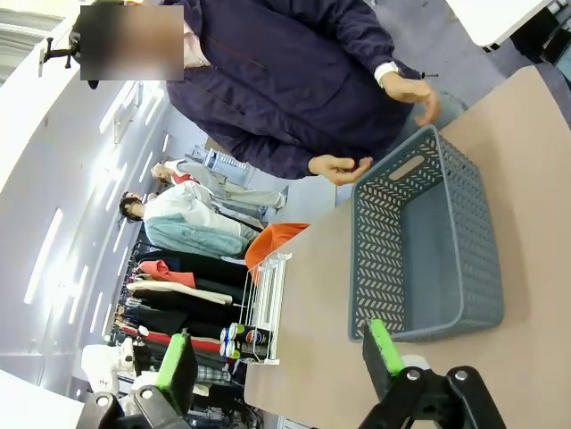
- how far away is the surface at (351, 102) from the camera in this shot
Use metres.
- The depth is 0.703 m.
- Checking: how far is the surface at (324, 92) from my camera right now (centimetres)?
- Close to 68.9 cm.
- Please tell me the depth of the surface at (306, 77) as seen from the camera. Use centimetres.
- Maybe 67.2 cm.
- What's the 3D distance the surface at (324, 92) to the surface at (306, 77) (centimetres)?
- Looks like 5.3 cm.
